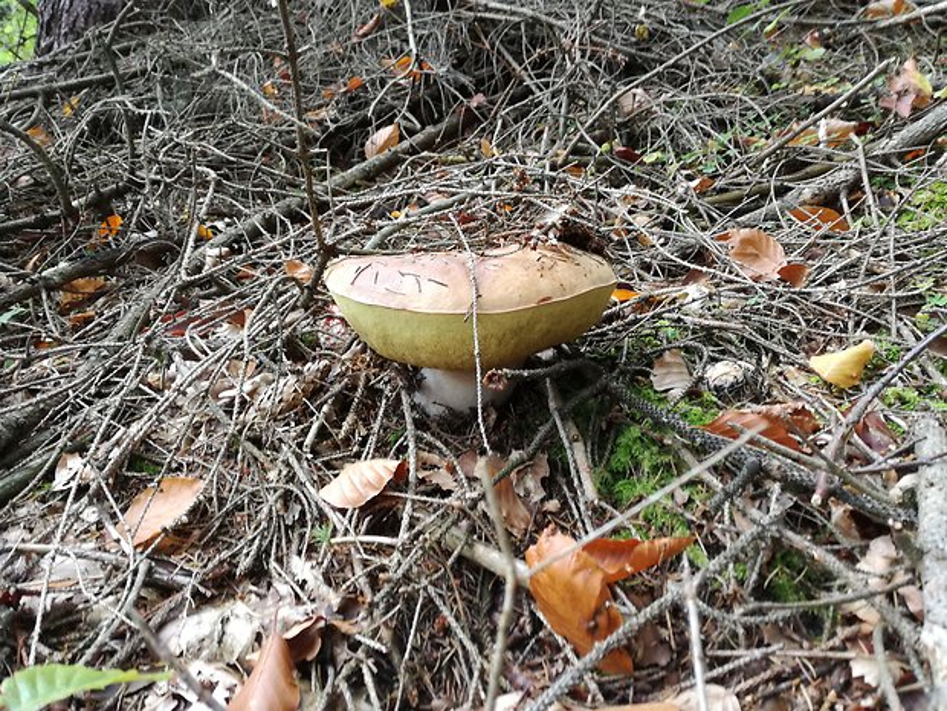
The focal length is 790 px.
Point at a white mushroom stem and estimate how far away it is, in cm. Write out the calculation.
Pixel: (454, 392)
Edges: (417, 390), (512, 393)
Size in pixels = √((512 - 417)² + (393 - 390)²) = 95 px
True size ≈ 5.9 cm
Depth = focal length · true size / size in pixels = 790 · 5.9 / 95 = 49.1 cm
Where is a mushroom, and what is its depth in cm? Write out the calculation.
Pixel: (445, 309)
Edges: (347, 318), (610, 294)
Size in pixels = √((610 - 347)² + (318 - 294)²) = 264 px
True size ≈ 13.8 cm
Depth = focal length · true size / size in pixels = 790 · 13.8 / 264 = 41.3 cm
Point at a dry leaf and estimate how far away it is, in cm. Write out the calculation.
Pixel: (576, 598)
Edges: (539, 535), (620, 673)
Size in pixels = √((620 - 539)² + (673 - 535)²) = 160 px
True size ≈ 7.2 cm
Depth = focal length · true size / size in pixels = 790 · 7.2 / 160 = 35.5 cm
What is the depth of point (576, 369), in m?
0.508
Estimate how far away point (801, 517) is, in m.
0.390
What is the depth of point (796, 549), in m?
0.376
